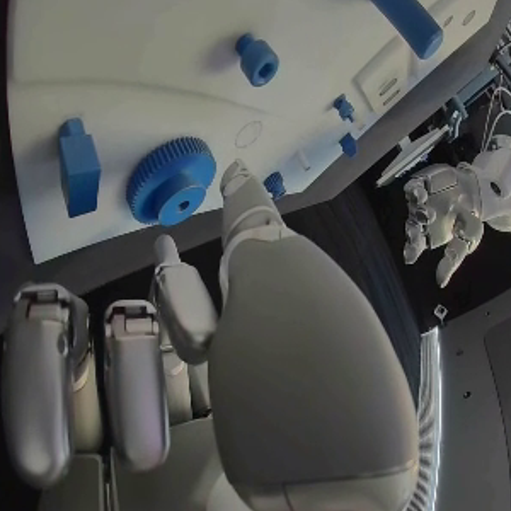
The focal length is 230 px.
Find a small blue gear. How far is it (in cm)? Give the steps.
Location: (169, 184)
Opposite edges: (135, 218), (207, 146)
Size in pixels = √((207 − 135)² + (218 − 146)²) = 102 px
Physical size ≈ 5.6 cm
Distance from the camera = focal length × physical size / size in pixels = 230 × 5.6 / 102 = 12.6 cm
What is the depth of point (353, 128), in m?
0.245
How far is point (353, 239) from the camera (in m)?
1.447
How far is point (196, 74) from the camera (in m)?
0.082
